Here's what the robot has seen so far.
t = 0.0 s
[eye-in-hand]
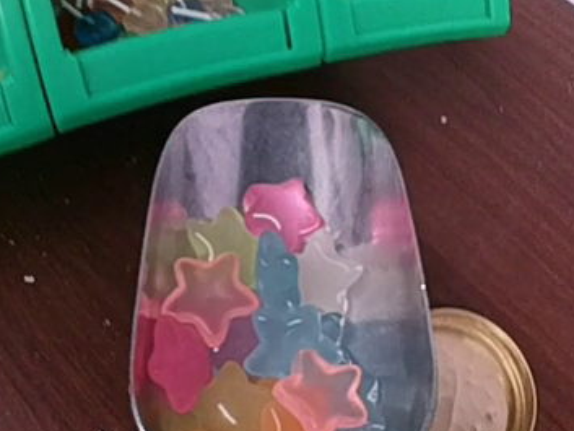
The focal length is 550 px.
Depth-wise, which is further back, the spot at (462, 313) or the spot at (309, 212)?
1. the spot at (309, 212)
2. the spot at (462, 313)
2.
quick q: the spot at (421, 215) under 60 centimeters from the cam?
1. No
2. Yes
2.
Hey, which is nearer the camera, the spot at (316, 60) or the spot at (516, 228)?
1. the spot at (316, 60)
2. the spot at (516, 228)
1.
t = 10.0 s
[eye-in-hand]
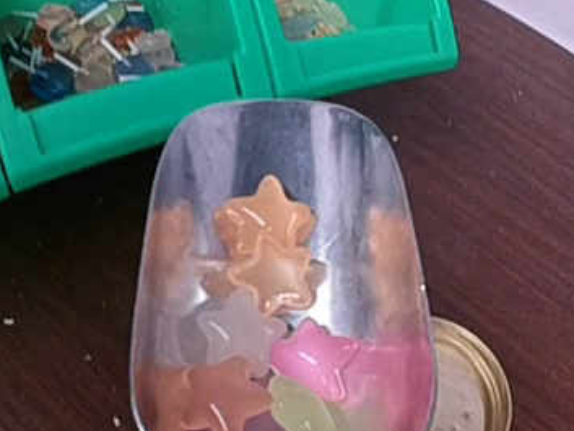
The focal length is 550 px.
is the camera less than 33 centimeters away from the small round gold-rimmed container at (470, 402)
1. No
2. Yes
2.
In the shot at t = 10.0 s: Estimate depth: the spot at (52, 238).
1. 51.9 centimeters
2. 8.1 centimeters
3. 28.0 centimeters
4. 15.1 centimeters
3.
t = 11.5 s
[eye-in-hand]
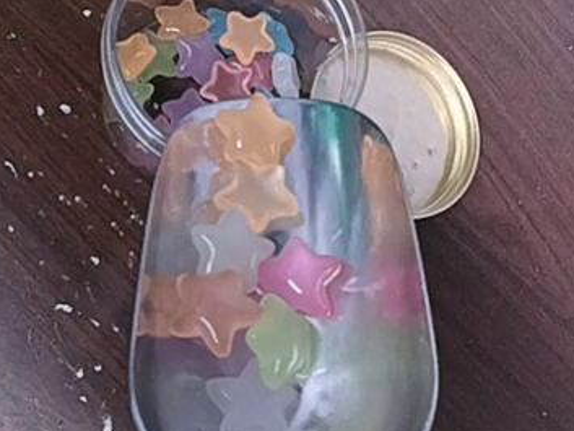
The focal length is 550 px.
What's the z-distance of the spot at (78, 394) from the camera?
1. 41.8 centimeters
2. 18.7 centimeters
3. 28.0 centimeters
2.
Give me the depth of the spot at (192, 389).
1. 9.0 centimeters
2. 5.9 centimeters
1.
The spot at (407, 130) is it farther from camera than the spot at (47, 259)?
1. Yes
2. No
1.
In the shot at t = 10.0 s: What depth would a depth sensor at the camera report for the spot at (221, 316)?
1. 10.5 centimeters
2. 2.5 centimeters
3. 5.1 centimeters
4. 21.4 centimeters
1.
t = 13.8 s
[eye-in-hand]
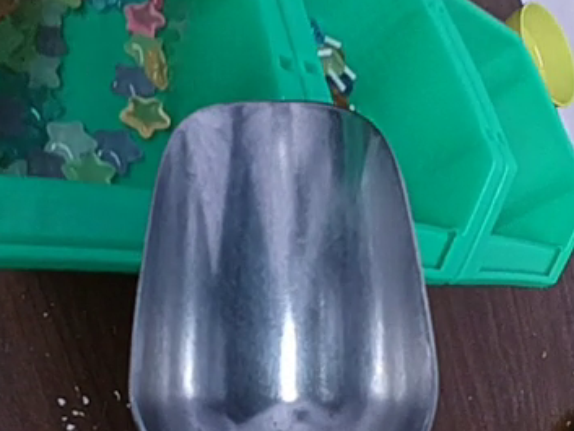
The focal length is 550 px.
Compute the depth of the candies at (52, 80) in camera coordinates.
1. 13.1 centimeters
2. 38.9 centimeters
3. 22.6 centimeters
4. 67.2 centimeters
3.
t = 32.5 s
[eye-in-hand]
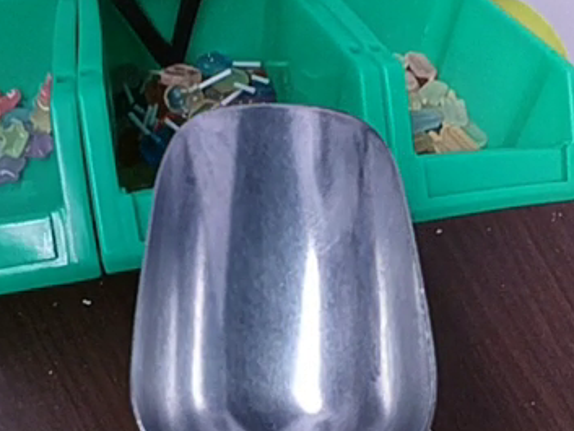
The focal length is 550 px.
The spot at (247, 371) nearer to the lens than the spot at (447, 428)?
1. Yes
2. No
1.
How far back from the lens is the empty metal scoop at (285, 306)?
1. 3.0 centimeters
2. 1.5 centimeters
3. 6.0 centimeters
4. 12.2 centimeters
4.
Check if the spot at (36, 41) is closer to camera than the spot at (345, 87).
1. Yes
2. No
2.
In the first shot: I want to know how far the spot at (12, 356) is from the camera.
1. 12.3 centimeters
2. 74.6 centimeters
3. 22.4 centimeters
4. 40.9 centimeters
3.
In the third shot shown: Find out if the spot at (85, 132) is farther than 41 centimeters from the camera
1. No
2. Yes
1.
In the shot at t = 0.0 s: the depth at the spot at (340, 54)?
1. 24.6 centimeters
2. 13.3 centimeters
1.
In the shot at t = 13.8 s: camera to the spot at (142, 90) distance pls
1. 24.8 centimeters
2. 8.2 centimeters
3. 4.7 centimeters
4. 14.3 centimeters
1.
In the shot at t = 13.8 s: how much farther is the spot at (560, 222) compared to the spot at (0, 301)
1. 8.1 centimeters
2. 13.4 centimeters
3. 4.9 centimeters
1.
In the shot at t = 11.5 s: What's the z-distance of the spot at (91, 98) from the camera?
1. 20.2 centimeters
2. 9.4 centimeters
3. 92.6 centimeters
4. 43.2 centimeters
1.
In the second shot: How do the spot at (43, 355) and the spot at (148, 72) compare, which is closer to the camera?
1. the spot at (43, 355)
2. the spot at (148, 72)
1.
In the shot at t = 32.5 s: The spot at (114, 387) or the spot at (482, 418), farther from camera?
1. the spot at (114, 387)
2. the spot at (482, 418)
2.
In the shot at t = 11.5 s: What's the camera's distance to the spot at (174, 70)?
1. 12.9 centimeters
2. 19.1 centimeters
2.
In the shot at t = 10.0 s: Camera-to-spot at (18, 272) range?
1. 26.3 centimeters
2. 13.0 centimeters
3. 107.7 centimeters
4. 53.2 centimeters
1.
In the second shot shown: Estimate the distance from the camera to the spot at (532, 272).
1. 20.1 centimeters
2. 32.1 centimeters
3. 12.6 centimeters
2.
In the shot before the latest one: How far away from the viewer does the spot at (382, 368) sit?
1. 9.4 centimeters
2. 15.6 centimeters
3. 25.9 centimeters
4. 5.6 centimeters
1.
